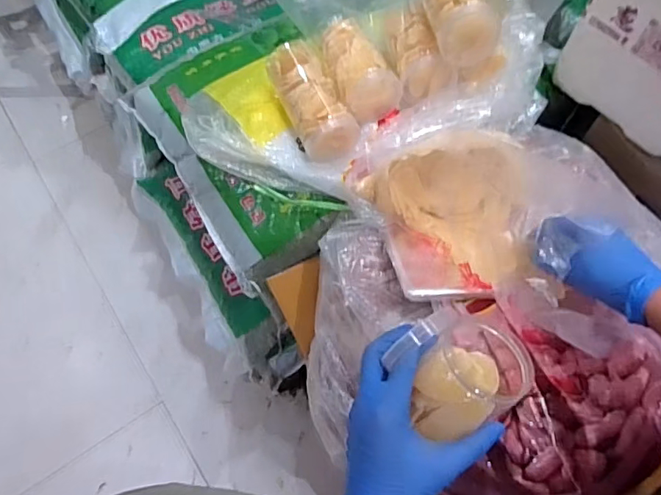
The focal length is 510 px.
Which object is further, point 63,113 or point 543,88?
point 63,113

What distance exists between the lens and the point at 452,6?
2.042 ft

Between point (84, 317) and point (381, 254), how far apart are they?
84.4 centimetres

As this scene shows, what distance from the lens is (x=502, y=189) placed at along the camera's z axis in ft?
2.185

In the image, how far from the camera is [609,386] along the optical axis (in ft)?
1.717

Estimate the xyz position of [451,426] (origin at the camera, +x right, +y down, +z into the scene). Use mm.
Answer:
(95, 144, 415)

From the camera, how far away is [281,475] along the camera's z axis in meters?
1.044

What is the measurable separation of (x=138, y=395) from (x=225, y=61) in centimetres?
74.1

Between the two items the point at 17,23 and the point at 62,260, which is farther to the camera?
the point at 17,23

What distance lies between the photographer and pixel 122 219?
51.49 inches

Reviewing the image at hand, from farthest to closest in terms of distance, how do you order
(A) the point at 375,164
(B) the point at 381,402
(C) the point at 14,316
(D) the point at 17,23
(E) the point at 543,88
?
(D) the point at 17,23 > (C) the point at 14,316 > (E) the point at 543,88 > (A) the point at 375,164 > (B) the point at 381,402

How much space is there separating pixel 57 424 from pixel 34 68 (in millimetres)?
1024

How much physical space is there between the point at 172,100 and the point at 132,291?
607mm

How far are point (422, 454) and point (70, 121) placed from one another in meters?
1.394

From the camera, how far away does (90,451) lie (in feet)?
3.448

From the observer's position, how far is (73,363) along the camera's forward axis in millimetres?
1143

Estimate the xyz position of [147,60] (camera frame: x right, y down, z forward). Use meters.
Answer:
(-0.332, -0.336, 0.906)

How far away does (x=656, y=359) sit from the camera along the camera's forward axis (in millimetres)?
541

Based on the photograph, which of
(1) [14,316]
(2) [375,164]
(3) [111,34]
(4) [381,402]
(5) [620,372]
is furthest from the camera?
(1) [14,316]

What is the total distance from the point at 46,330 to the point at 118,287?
18.6 centimetres

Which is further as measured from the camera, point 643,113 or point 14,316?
point 14,316

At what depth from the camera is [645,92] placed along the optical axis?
689mm

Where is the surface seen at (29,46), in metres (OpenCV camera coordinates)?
(-0.902, -0.598, 1.482)
